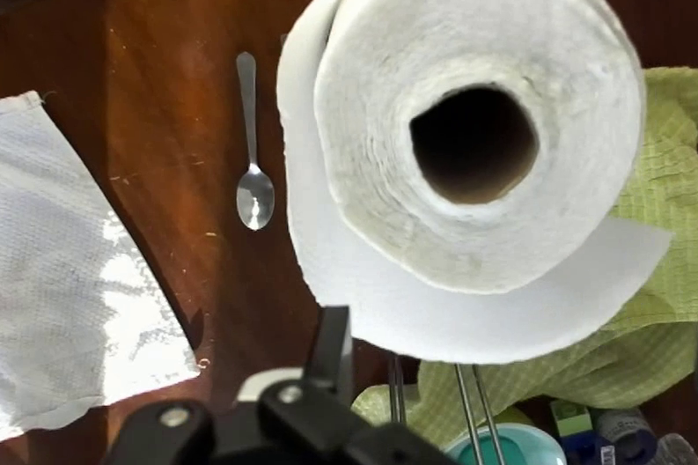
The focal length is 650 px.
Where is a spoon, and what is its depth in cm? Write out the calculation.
Pixel: (254, 199)
Endpoints: (254, 57), (255, 230)
Size in the image = sqrt((255 - 254)**2 + (230 - 57)**2) = 173 px
Actual size ~ 13.4 cm
Distance = focal length * actual size / size in the image = 650 * 13.4 / 173 = 50.3 cm
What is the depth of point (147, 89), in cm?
48.2
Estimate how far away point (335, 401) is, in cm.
11.4
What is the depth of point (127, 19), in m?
0.461
